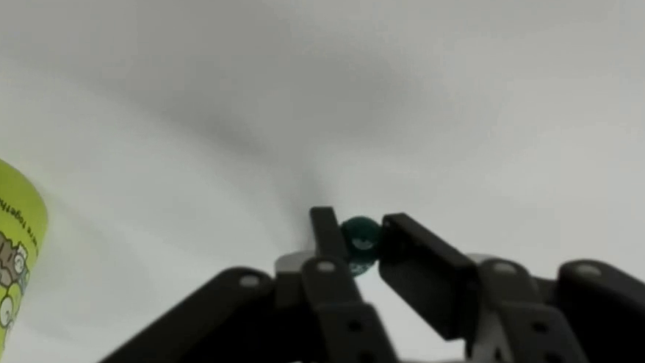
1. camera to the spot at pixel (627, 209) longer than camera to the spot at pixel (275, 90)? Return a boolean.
True
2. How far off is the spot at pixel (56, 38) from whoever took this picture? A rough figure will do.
0.17 metres
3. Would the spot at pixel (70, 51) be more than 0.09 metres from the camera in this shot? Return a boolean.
True
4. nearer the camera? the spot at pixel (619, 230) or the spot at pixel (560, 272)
The spot at pixel (560, 272)
